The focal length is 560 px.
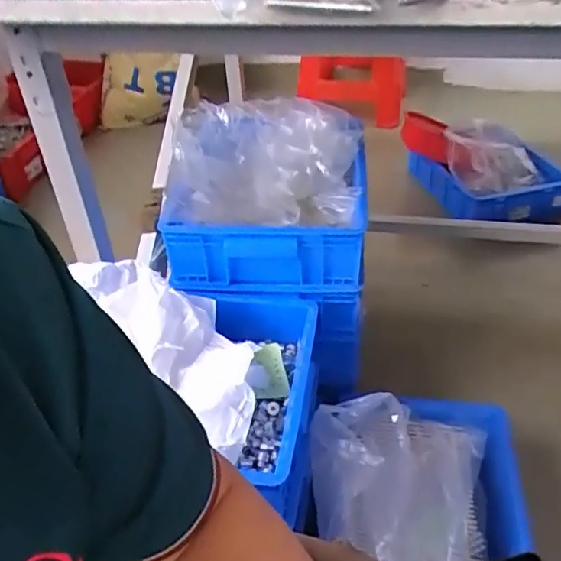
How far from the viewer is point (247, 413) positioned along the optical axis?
25.37 inches

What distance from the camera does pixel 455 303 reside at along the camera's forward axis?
4.182ft

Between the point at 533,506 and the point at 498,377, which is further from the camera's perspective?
the point at 498,377

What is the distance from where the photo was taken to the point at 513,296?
1270mm

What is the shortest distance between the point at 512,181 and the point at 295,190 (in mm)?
797

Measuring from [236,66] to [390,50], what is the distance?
0.83m

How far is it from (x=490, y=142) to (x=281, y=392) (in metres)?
1.04

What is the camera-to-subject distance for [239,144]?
0.96 m

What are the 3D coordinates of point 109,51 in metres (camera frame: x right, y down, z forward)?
(-0.512, -0.687, 1.686)

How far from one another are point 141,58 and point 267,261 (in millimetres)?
1105

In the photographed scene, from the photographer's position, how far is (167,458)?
0.30 metres

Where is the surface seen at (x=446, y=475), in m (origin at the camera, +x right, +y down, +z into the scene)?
(0.239, 0.281, 0.809)

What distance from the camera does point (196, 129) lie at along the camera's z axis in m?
0.97

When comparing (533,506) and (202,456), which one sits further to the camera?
(533,506)

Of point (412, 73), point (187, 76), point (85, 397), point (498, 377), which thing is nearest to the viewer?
point (85, 397)

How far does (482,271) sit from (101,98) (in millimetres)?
1278

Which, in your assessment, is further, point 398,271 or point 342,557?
point 398,271

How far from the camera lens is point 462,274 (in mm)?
1247

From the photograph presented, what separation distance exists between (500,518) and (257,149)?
2.187 feet

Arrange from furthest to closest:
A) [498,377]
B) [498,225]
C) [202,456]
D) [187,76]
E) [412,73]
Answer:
[412,73]
[498,377]
[498,225]
[187,76]
[202,456]

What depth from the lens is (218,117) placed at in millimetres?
987

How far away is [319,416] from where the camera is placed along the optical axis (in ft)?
2.30

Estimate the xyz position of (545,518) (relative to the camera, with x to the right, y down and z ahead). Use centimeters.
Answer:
(37.5, 33.8, 79.7)
